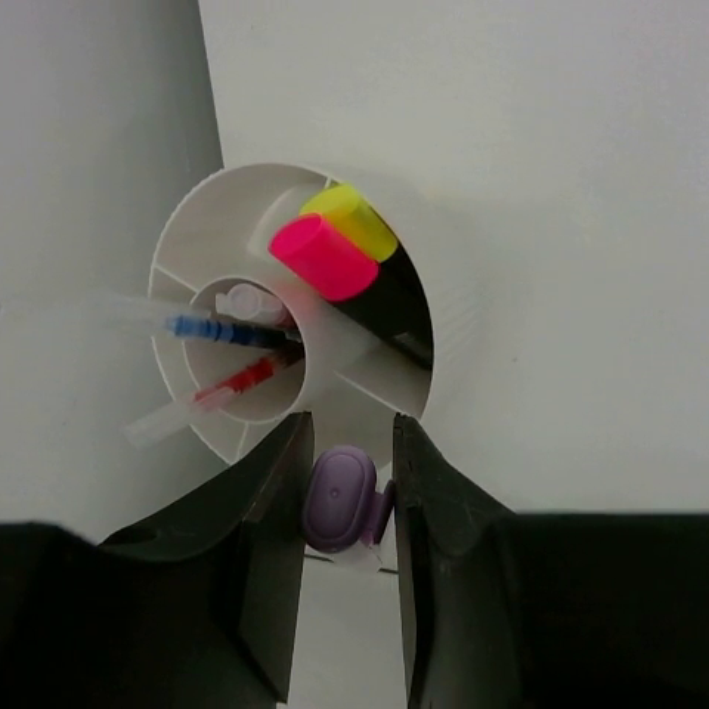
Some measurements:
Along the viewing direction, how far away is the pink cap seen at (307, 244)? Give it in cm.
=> 20.1 centimetres
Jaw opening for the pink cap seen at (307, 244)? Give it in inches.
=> 0.8 inches
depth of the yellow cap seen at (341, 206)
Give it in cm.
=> 21.2 centimetres
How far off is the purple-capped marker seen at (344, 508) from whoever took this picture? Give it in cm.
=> 12.1 centimetres
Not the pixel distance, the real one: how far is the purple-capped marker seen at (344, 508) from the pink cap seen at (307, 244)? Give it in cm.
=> 10.8 centimetres
